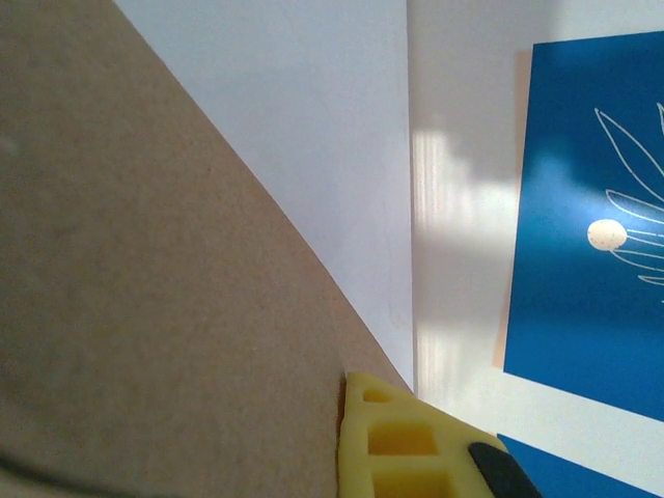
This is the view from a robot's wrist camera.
Of the surface at x=619, y=201 and the surface at x=629, y=361, which sits deeper in the scene? Reply in plain English.
I think the surface at x=629, y=361.
Of the surface at x=608, y=101 and the surface at x=453, y=86, which sits deeper in the scene? Reply in plain English.
I think the surface at x=453, y=86.
Of the surface at x=578, y=165 and the surface at x=639, y=455, which sits deeper in the scene? Reply in plain English.
I think the surface at x=639, y=455.
